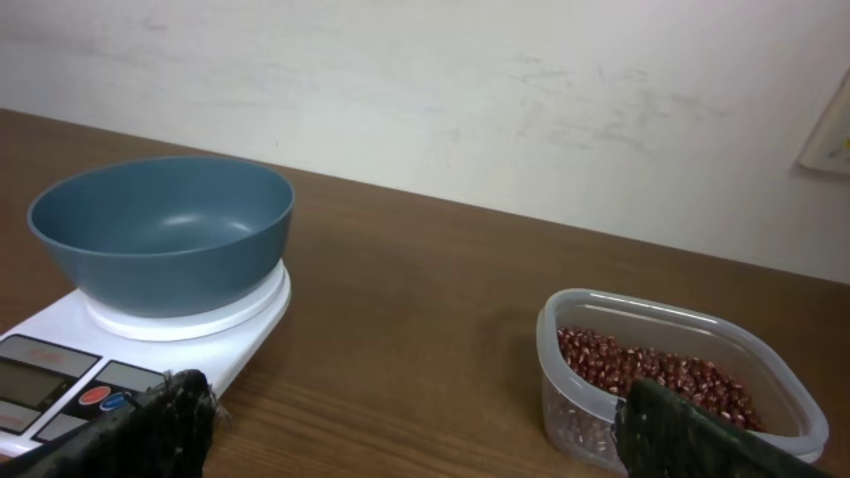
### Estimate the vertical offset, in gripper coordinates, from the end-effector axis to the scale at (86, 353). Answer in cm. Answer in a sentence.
It's 11.5 cm down in the gripper's frame.

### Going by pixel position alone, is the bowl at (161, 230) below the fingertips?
No.

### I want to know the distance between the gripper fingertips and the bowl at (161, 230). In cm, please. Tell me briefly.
roughly 36.4 cm

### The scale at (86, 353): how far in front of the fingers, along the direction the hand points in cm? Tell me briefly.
Estimated 15.1 cm.

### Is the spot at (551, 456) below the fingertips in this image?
Yes.

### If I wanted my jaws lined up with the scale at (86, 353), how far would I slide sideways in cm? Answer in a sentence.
It's 22.1 cm left.

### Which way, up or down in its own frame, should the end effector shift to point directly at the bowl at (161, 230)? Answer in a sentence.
Move down.

